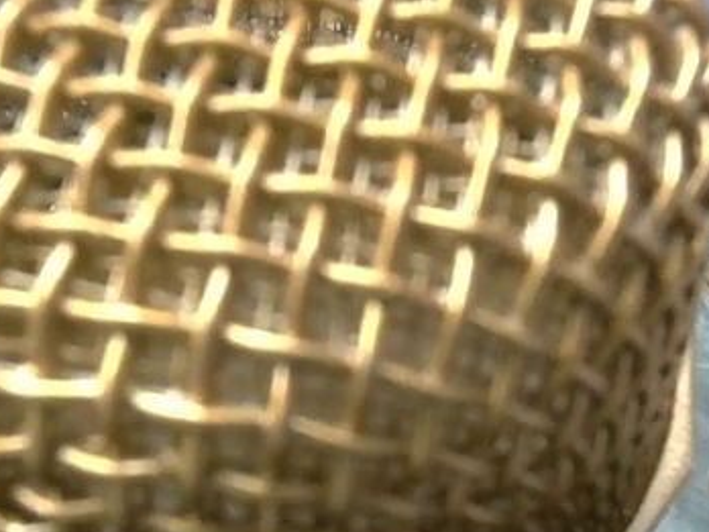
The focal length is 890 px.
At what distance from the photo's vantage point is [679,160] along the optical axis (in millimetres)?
59

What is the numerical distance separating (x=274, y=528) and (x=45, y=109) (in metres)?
0.03

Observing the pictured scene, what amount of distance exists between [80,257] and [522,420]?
0.03m

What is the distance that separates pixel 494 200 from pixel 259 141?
0.01 m

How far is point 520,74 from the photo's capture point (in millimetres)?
56

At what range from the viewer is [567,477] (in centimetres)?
5.9

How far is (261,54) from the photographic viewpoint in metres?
0.06

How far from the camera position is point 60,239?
0.174ft

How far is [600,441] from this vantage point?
6.0 centimetres

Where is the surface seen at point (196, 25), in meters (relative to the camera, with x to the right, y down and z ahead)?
(-0.010, -0.015, 0.056)

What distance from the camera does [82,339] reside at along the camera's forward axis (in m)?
0.05

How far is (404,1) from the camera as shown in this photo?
0.188 ft

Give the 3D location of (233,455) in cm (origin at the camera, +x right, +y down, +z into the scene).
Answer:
(-0.7, 1.1, 5.1)

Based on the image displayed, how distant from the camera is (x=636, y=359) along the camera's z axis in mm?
60

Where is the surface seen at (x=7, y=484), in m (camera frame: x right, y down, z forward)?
(-0.021, 0.013, 0.053)
